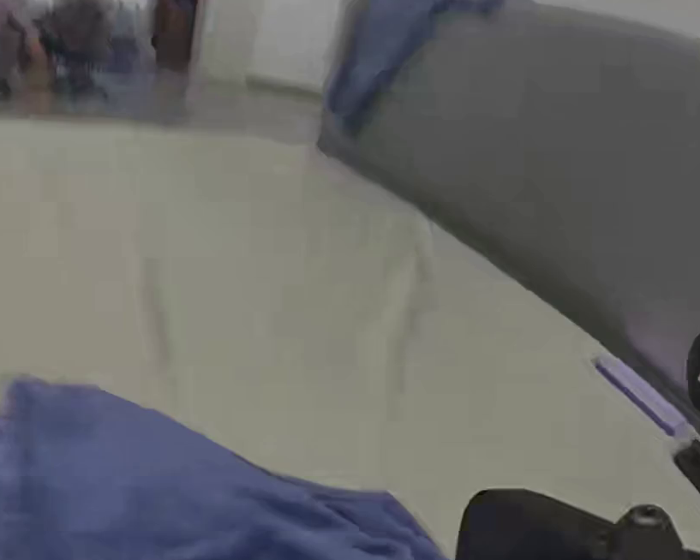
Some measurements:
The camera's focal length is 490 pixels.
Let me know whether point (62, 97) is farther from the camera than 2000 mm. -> yes
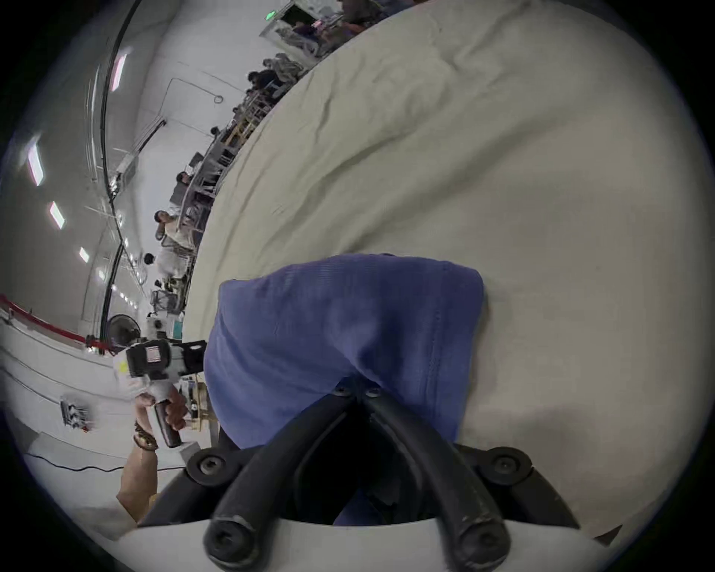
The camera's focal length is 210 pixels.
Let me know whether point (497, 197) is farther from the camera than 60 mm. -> yes
